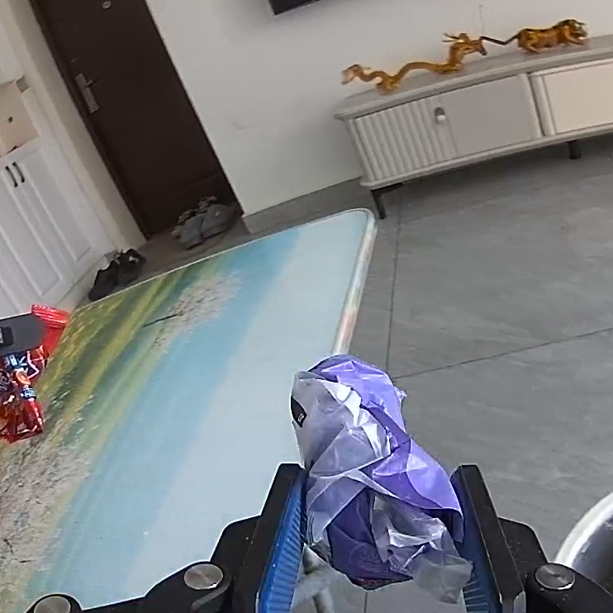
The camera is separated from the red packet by 20.4 cm.
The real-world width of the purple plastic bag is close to 3.1 cm.
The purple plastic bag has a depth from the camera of 10.7 cm.
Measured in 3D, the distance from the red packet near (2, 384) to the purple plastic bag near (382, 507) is 21.3 cm.
